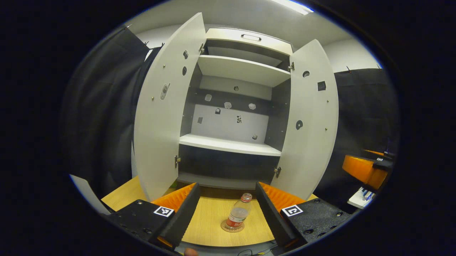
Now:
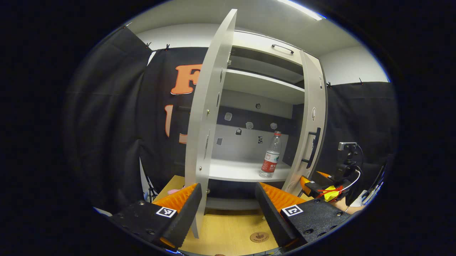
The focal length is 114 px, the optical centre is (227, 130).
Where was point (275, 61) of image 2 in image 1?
[246, 47]
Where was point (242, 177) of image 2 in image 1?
[212, 144]
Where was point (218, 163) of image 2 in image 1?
[195, 137]
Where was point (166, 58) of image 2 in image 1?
hidden
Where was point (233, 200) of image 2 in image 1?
[208, 175]
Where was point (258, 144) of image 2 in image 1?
[237, 123]
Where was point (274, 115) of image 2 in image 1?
[253, 96]
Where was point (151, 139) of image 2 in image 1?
hidden
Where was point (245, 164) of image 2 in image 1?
[225, 140]
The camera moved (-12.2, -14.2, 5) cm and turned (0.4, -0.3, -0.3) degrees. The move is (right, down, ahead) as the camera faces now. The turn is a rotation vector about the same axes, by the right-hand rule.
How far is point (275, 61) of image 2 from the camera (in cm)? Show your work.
In image 1: (246, 47)
Lens distortion: too large to triangulate
Depth ≈ 42.2 cm
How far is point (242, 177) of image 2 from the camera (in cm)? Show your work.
In image 1: (212, 144)
Lens distortion: too large to triangulate
Depth ≈ 41.3 cm
